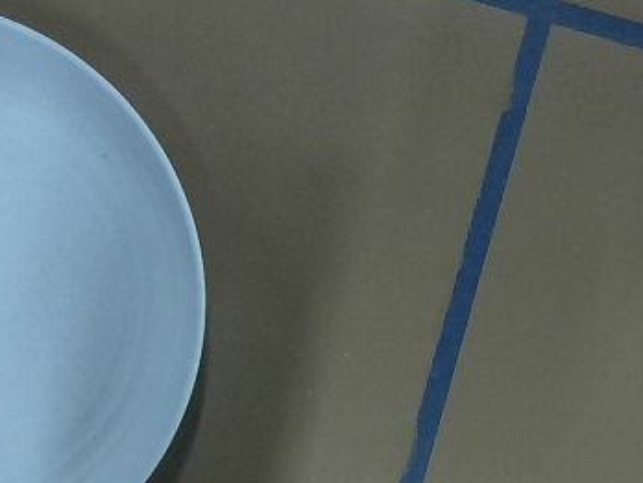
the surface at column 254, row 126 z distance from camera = 14.4 in.
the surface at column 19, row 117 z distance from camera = 14.5 in.
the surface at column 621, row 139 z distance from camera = 13.9 in.
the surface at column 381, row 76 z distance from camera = 14.3 in.
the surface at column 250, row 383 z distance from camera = 14.2 in.
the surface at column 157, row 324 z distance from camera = 14.0 in.
